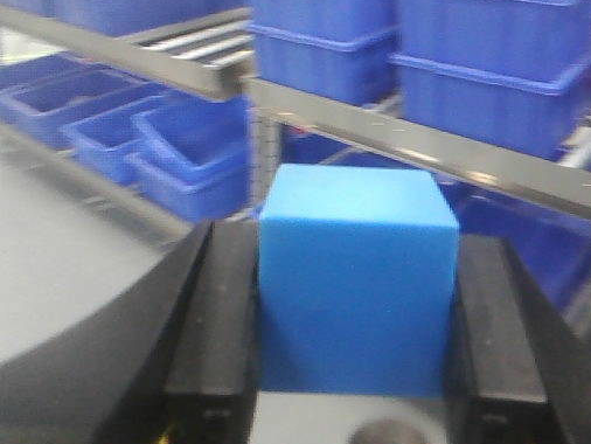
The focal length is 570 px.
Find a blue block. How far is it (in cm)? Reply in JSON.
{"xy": [361, 241], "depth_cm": 9.8}
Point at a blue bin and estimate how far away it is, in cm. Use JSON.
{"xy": [512, 11], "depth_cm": 101.3}
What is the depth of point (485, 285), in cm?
10.0
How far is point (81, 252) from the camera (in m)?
2.108
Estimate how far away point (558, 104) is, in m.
1.079
